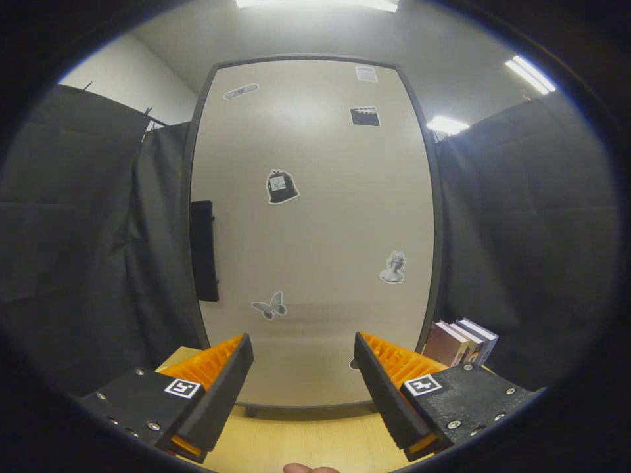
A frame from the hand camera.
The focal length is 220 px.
From where the picture was taken, the upright handle at (203, 251) is about two hundred fifty-three millimetres away.
The distance between the camera and the spot at (281, 372) comes out to two hundred seventy-eight millimetres.
The spot at (311, 231) is at a depth of two hundred seventy-two millimetres.
Along the camera's viewing axis, the spot at (233, 171) is two hundred sixty-one millimetres out.
